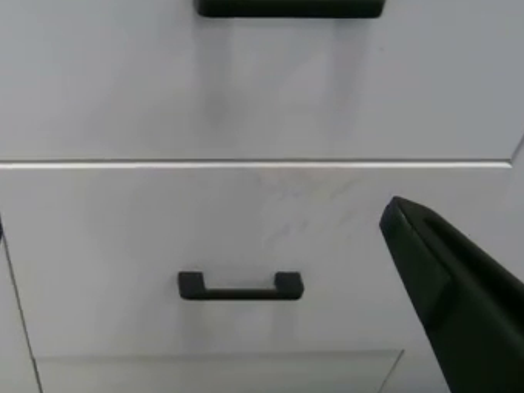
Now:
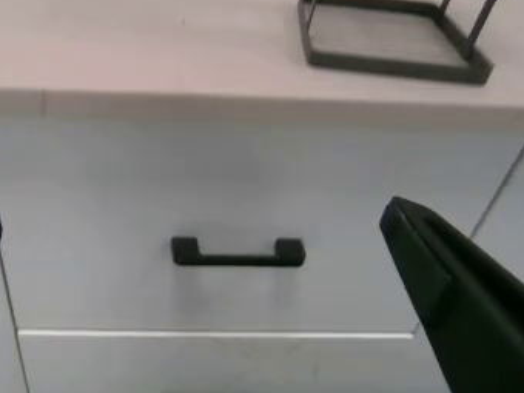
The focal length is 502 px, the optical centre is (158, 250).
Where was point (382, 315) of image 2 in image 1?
[468, 123]
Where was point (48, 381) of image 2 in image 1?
[35, 243]
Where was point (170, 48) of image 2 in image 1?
out of view
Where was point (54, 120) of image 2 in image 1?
out of view
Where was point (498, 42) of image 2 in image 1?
out of view
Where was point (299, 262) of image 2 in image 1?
[370, 6]
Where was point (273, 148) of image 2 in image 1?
out of view
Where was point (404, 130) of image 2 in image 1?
out of view
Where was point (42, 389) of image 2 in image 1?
[28, 257]
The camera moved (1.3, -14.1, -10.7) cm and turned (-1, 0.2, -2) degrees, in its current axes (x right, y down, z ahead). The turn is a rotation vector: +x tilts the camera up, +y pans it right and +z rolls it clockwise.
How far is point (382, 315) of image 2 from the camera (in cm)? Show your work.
In image 1: (468, 123)
Lens distortion: small
Without the rotation = (468, 123) rotated by (1, -0.2, 2) degrees = (471, 125)
Shift in y = 125 − 315 = -190 px
Pixels from centre = 125 − 250 = -125 px
Depth = (focal length × move down − pixels from centre × move ahead) / shift = (502 × (-14.1) − (-125) × (-10.7)) / (-190) = (-7078.2 − 1337.5) / (-190) = -8415.7 / (-190) = 44.3 cm
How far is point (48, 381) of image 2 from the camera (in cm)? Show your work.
In image 1: (35, 243)
Lens distortion: small
Without the rotation = (35, 243) rotated by (1, -0.2, 2) degrees = (34, 230)
Shift in y = 230 − 381 = -151 px
Pixels from centre = 230 − 250 = -20 px
Depth = (focal length × move down − pixels from centre × move ahead) / shift = (502 × (-14.1) − (-20) × (-10.7)) / (-151) = (-7078.2 − 214) / (-151) = -7292.2 / (-151) = 48.3 cm
